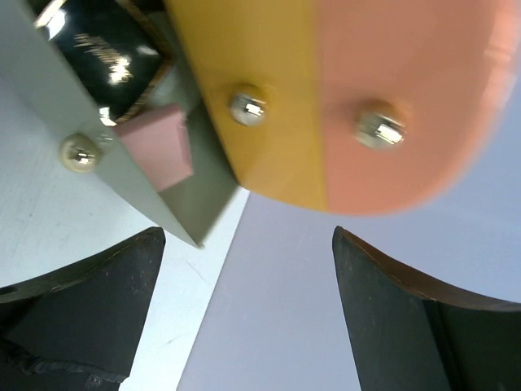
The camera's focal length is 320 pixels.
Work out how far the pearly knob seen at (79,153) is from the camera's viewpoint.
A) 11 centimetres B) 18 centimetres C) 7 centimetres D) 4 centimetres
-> B
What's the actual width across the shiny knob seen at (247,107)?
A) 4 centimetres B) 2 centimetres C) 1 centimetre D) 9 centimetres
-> B
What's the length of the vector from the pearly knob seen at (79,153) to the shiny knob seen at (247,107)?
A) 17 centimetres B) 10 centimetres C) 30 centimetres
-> B
